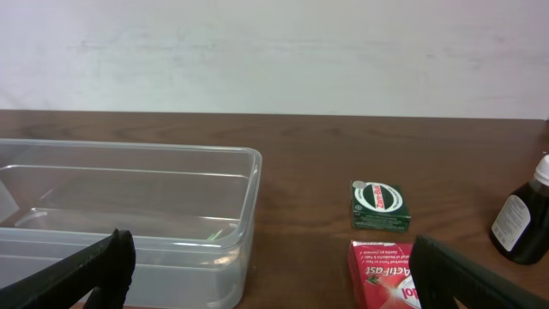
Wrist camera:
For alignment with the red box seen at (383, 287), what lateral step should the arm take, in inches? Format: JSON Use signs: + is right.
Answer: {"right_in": 3.6}
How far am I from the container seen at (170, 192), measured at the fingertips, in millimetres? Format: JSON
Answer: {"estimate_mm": 259}
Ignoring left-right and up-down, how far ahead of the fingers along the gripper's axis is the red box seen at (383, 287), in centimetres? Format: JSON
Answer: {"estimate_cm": 8.8}
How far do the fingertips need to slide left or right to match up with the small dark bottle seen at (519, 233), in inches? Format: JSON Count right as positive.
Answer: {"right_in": 9.6}
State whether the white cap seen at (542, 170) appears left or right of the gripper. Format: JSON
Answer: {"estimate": "right"}
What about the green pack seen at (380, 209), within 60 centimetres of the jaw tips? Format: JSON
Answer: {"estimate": true}
